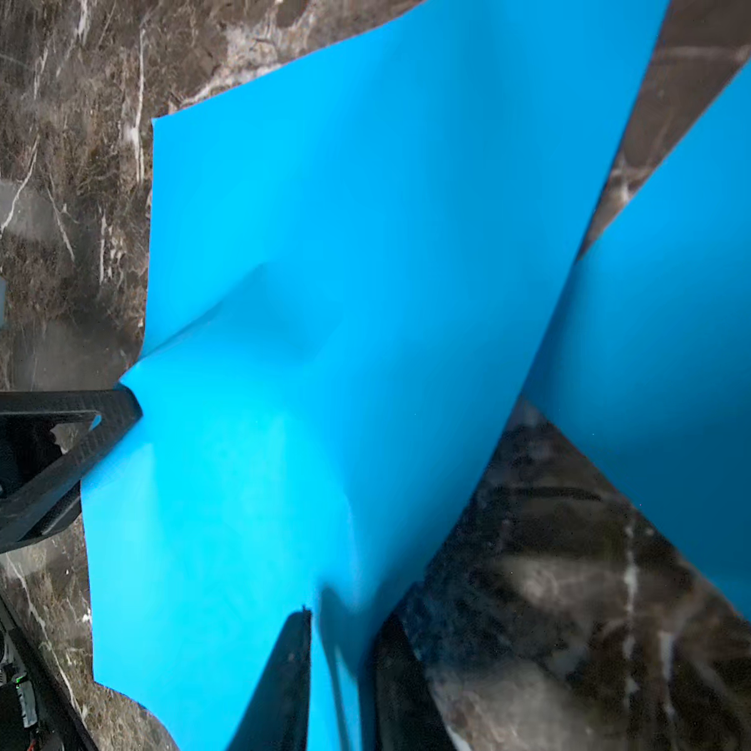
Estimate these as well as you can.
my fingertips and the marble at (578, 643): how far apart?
2.1in
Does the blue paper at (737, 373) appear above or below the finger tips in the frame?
above
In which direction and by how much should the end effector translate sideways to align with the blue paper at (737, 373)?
right by 2.7in
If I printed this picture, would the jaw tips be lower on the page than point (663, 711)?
no
